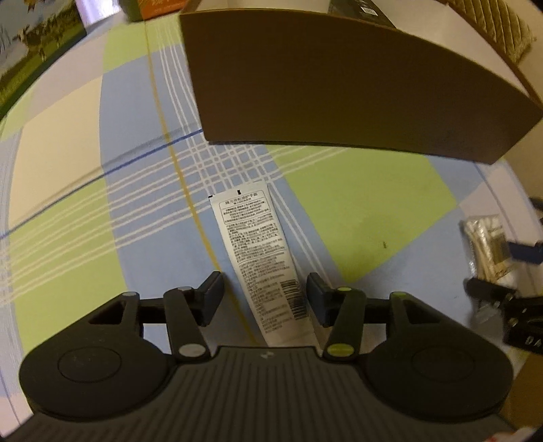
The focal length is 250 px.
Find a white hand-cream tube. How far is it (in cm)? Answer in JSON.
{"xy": [261, 259], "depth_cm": 17.1}
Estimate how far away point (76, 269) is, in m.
0.159
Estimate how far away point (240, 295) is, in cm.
16.1
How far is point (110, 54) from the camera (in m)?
0.262
